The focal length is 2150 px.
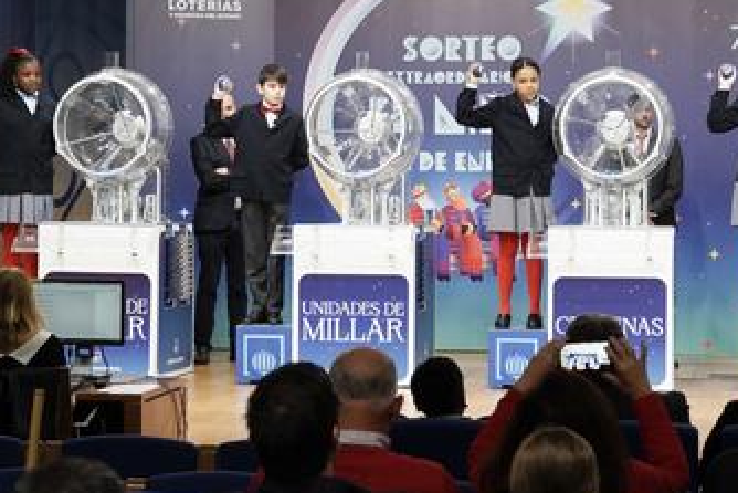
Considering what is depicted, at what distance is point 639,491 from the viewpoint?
4923 mm

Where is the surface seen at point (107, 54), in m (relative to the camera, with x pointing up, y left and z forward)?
(1.36, 1.86, 15.34)

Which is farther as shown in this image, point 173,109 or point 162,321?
point 173,109

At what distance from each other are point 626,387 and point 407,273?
558cm

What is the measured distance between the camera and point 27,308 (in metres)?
7.95

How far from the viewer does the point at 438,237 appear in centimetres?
1515

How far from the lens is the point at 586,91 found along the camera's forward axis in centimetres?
1144

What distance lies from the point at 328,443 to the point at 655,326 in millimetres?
7222

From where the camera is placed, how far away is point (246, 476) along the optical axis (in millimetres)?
5209

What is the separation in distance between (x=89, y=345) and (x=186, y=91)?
18.5 ft

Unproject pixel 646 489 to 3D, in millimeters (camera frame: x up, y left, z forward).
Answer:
(-558, -636, 4937)

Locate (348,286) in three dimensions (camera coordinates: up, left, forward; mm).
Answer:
(-206, 108, 11166)

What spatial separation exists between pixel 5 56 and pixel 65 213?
1.36m

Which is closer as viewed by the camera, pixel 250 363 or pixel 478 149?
pixel 250 363

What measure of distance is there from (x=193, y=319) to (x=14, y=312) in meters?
5.27

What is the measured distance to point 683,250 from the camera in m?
14.9

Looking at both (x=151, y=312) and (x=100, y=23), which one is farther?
(x=100, y=23)

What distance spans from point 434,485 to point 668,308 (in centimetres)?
682

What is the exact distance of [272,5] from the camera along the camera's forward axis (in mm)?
15191

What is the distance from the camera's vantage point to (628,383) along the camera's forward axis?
548cm

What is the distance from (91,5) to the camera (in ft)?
50.4
